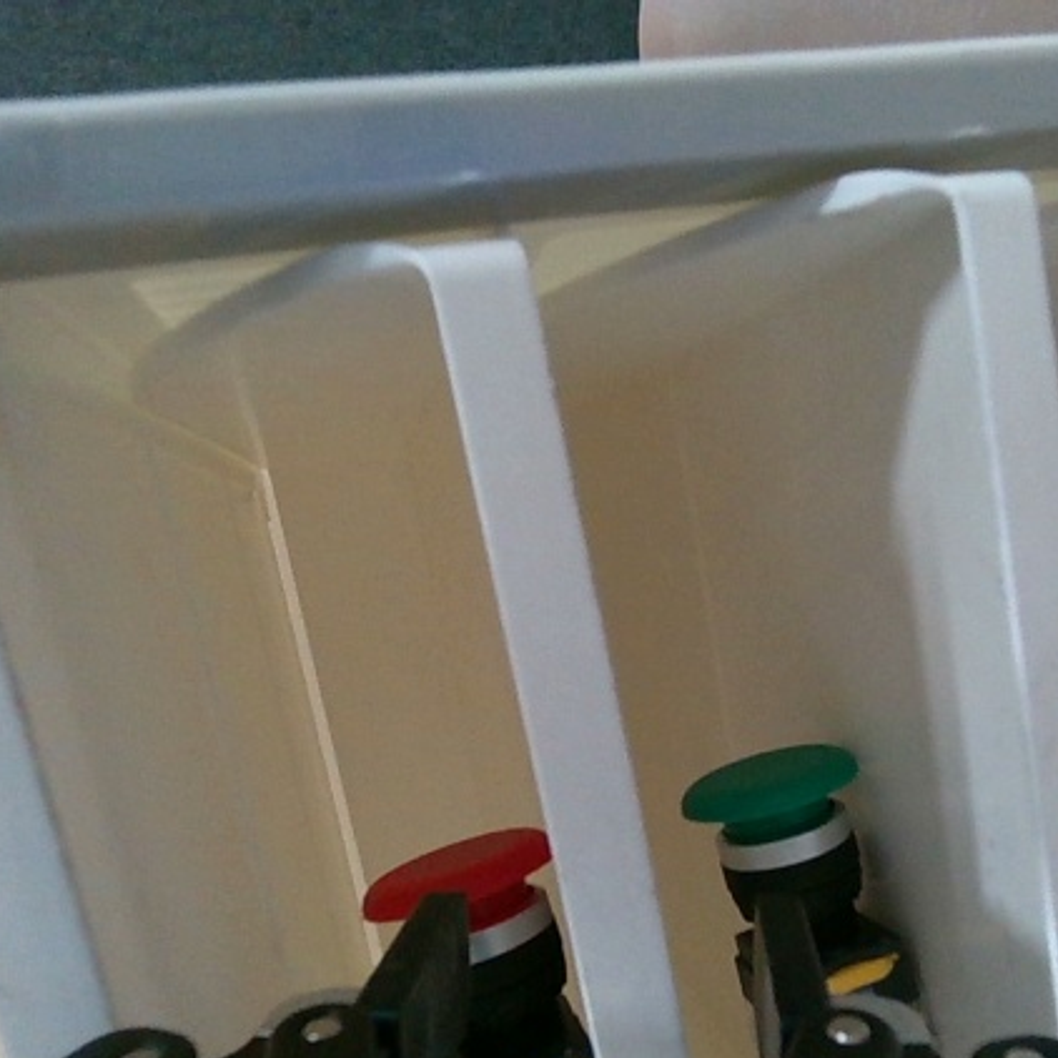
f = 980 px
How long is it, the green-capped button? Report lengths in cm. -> 3.6 centimeters.
